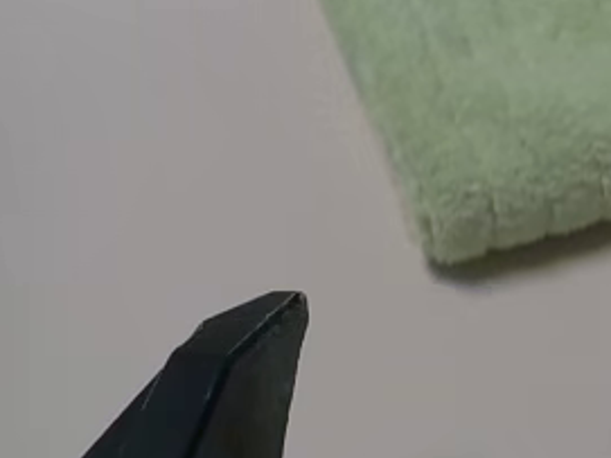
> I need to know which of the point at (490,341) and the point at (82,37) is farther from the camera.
the point at (82,37)
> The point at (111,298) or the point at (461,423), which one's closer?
the point at (461,423)
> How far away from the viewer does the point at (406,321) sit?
roughly 18.8 cm
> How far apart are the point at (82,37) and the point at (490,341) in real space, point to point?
roughly 16.3 cm
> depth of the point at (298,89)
roughly 24.7 cm
